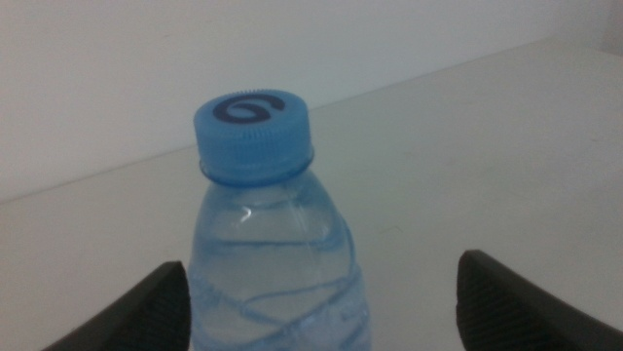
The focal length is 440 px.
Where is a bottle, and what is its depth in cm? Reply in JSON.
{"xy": [275, 283], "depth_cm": 28.5}
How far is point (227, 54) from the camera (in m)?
0.421
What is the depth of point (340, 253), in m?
0.304
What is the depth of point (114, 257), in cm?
31.6
